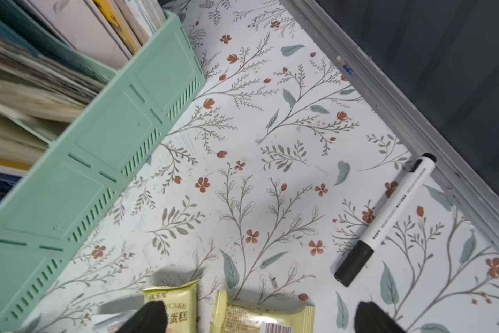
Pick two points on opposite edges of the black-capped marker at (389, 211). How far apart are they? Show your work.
Physical span ≈ 14.7 cm
Edges: (339, 282), (432, 154)
Apparent span = √((432 − 339)² + (282 − 154)²) = 158 px
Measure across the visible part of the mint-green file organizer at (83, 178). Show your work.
Physical span ≈ 8.8 cm
Edges: (37, 161), (102, 218)
Apparent span = √((102 − 37)² + (218 − 161)²) = 86 px
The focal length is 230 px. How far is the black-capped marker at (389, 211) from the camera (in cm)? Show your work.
Depth = focal length × physical span / apparent span = 230 × 14.7 / 158 = 21.4 cm
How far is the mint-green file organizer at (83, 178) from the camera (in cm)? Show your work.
Depth = focal length × physical span / apparent span = 230 × 8.8 / 86 = 23.5 cm
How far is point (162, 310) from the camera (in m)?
0.094
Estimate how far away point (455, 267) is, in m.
0.201
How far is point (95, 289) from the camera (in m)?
0.238
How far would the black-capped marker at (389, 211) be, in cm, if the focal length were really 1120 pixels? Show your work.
Depth = focal length × physical span / apparent span = 1120 × 14.7 / 158 = 104.2 cm
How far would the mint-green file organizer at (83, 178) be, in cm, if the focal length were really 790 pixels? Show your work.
Depth = focal length × physical span / apparent span = 790 × 8.8 / 86 = 80.8 cm
